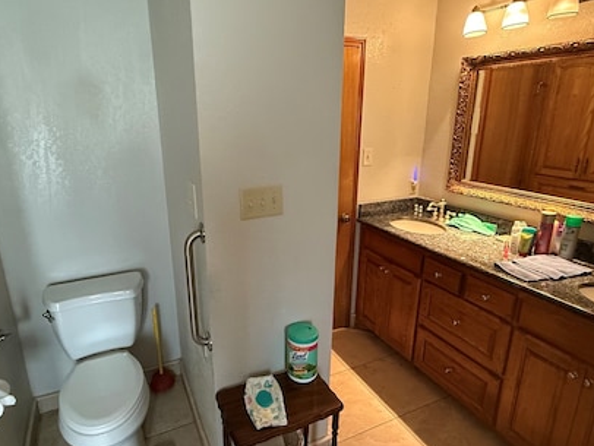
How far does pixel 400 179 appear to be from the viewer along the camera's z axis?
105 inches

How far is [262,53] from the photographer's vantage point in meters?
1.11

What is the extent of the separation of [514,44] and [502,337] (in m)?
1.58

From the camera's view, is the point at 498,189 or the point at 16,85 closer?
the point at 16,85

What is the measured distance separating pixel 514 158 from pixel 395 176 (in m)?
0.73

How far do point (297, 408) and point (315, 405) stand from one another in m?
0.07

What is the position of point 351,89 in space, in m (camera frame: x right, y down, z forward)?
(0.34, -0.85, 2.32)

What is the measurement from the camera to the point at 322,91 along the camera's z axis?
1.24 metres

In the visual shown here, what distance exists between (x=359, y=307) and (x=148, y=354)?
4.82 ft

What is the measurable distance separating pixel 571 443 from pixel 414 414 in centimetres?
70

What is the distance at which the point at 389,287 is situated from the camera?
92.6 inches

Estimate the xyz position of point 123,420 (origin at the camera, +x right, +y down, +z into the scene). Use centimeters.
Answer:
(-69, 78, 139)

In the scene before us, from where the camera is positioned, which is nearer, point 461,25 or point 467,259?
point 467,259

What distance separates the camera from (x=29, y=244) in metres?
1.69

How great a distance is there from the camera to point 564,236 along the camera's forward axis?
1863 mm

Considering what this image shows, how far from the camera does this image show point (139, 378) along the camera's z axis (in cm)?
159

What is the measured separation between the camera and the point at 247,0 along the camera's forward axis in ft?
3.45

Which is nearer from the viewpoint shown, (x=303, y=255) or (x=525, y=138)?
(x=303, y=255)

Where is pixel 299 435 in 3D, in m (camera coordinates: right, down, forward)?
(0.00, 0.82, 1.40)

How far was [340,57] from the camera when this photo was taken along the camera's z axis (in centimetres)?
123

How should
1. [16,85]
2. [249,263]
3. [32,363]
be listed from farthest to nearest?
1. [32,363]
2. [16,85]
3. [249,263]

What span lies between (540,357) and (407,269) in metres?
0.76

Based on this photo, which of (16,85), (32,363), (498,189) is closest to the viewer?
(16,85)
